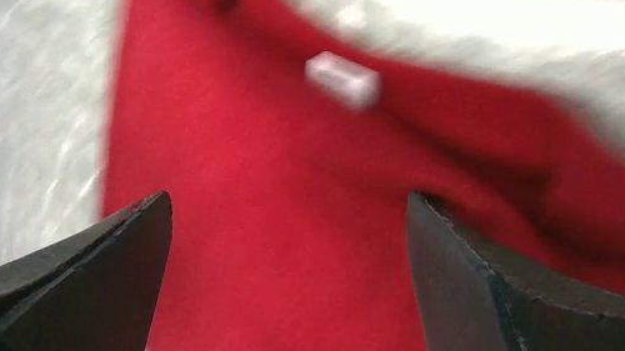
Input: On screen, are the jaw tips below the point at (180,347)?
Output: No.
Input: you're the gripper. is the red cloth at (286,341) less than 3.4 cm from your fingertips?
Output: No.
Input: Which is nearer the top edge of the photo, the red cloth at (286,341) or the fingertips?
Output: The fingertips.
